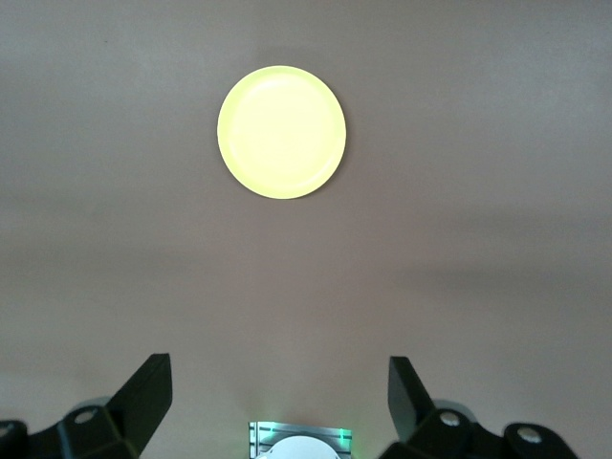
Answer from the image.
From the wrist cam's point of view, where is the yellow plate at (281, 128) relative to the gripper's aim, horizontally and vertically? (Unit: cm)
Answer: 2.5 centimetres left; 16.4 centimetres up
How far to go forward till I'm level with the yellow plate at (281, 128)? (Unit: cm)
Answer: about 39.8 centimetres
